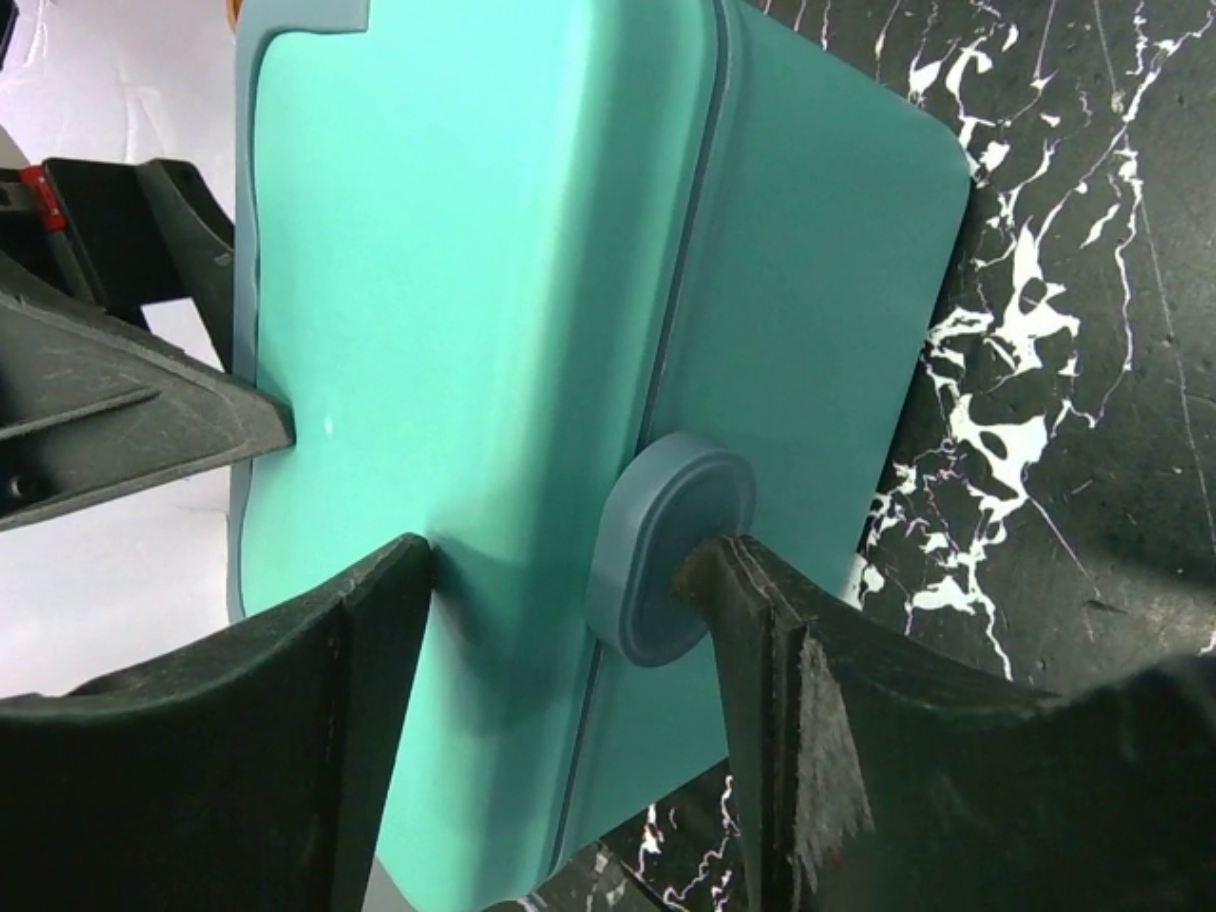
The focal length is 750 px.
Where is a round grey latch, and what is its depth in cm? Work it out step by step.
Position in the image: (686, 493)
Opposite edges: (620, 653), (708, 443)
Apparent size = sqrt((708 - 620)^2 + (653 - 443)^2) = 228 px
Actual size: about 4.5 cm
Distance from the camera = focal length * actual size / apparent size = 750 * 4.5 / 228 = 14.8 cm
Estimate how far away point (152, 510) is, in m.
0.669
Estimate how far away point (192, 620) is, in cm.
72.3
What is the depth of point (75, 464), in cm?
19.8
